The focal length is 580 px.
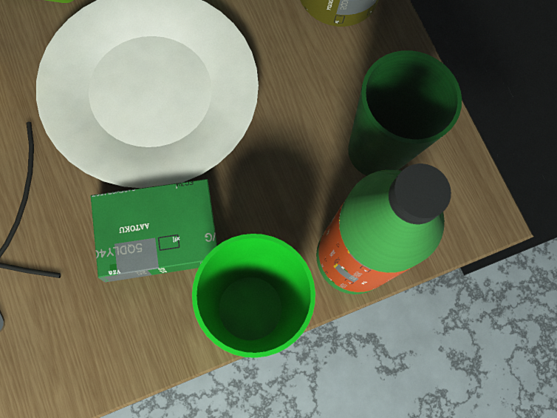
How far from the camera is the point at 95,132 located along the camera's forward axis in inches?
19.17

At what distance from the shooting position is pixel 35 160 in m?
0.484

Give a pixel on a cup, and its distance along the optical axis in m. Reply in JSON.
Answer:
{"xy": [253, 295], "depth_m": 0.463}

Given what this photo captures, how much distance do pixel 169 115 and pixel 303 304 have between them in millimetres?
211

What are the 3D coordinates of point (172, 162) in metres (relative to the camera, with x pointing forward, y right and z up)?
(0.480, -0.088, 0.039)

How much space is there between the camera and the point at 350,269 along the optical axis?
39.6 centimetres

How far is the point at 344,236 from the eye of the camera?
1.193 ft

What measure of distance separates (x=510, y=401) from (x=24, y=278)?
1052 mm

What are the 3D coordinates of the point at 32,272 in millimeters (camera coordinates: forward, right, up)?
(456, -194, -50)

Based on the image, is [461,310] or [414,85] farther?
[461,310]

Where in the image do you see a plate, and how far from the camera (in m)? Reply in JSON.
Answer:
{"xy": [147, 88], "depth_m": 0.504}

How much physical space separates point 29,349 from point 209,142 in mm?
215

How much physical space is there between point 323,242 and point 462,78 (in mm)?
660

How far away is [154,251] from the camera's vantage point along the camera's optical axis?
445 millimetres

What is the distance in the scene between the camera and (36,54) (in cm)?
51.0

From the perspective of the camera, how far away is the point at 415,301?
4.039 feet

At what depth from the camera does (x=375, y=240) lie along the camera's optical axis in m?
0.338

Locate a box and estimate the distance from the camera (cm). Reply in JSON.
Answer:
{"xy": [152, 230], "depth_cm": 44.9}

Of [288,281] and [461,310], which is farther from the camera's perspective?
[461,310]

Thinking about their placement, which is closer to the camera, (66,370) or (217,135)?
(66,370)
